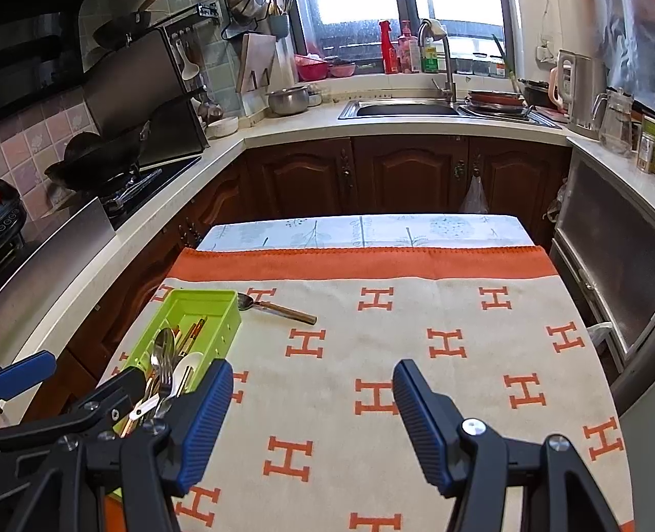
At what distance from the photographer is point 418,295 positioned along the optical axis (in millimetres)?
430

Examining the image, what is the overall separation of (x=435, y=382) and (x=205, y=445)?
0.978ft

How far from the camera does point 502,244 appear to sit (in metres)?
0.509

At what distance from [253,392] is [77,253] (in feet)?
1.332

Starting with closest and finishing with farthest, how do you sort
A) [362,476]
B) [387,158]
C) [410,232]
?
1. [362,476]
2. [410,232]
3. [387,158]

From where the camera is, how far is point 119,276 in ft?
1.597

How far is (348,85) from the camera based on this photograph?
4.198 feet

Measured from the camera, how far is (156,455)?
0.061 metres

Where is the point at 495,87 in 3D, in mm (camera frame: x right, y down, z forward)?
(795, -847, 1152)

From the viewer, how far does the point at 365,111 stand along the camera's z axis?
3.510ft

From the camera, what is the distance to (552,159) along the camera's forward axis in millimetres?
808

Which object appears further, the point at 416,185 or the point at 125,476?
the point at 416,185

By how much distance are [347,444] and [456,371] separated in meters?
0.148

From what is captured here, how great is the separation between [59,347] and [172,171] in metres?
0.599

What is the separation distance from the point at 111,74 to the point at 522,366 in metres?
1.278

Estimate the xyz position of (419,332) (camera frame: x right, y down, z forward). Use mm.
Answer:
(116, 82, 377)

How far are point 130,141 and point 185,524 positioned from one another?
0.816 metres

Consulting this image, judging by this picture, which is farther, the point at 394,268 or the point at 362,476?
the point at 394,268

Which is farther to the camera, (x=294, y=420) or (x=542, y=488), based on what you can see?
(x=294, y=420)

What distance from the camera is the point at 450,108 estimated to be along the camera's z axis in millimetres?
1074

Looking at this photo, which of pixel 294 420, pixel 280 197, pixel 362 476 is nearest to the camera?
pixel 362 476

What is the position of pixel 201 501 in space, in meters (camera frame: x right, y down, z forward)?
(-0.123, 0.234, 0.229)

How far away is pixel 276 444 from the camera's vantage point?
0.283m
